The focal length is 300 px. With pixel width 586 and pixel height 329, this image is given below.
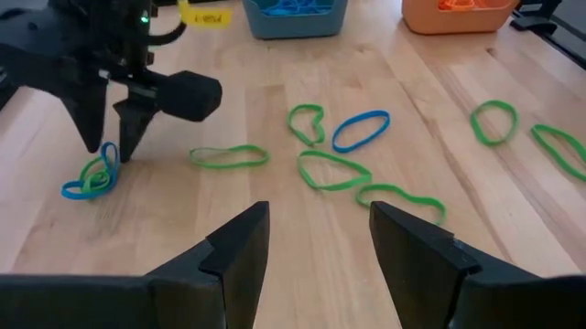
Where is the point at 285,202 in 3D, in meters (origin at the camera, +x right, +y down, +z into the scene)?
(-0.009, 0.030, 0.258)

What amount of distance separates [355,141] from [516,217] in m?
0.15

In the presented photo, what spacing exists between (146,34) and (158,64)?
18.4 centimetres

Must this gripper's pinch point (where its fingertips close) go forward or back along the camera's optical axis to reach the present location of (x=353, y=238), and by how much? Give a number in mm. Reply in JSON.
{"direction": "forward", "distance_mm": 124}

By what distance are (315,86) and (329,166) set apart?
12.9cm

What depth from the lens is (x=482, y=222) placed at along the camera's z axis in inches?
9.35

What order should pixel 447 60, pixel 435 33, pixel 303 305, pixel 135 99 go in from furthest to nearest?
pixel 435 33
pixel 447 60
pixel 135 99
pixel 303 305

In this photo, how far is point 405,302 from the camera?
8.3cm

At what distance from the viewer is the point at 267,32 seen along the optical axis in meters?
0.43

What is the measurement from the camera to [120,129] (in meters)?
0.27

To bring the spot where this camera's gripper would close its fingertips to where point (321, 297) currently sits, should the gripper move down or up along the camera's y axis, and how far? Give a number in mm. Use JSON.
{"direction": "down", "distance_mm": 72}

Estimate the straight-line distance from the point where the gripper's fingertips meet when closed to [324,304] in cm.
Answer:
12.1

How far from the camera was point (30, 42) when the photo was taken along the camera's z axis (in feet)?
0.62

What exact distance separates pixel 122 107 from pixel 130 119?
1.2 cm

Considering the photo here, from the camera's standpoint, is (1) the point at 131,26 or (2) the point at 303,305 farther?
(1) the point at 131,26

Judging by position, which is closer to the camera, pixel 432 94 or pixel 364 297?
pixel 364 297

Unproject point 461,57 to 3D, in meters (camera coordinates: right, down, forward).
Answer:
(0.220, -0.147, 0.392)

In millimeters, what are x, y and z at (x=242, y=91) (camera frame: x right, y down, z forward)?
(-65, -92, 362)

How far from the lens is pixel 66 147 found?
0.31 meters

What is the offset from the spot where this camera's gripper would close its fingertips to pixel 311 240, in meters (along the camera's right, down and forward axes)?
(0.003, 0.039, 0.125)

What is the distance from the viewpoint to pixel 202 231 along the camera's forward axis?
24.3 centimetres

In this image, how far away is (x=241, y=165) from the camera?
0.29m

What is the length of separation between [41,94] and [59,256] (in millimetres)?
255

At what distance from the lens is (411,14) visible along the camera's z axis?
425 mm

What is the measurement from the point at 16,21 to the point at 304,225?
9.59 inches

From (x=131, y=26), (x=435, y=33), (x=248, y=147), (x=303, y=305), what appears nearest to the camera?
(x=303, y=305)

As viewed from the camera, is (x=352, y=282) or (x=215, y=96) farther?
(x=215, y=96)
